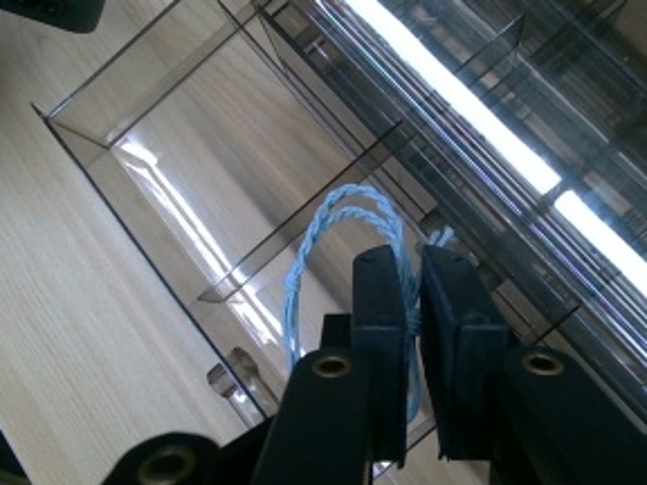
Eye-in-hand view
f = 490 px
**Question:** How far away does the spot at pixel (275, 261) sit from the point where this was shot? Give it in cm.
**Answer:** 23.7cm

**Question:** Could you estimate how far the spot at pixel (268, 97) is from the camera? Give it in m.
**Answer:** 0.255m

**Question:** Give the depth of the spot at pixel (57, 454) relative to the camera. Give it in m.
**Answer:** 0.242m

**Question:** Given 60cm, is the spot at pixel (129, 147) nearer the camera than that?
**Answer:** Yes

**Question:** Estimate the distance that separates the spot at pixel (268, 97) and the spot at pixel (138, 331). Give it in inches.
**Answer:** 5.3in

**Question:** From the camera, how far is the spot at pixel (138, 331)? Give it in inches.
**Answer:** 9.7in

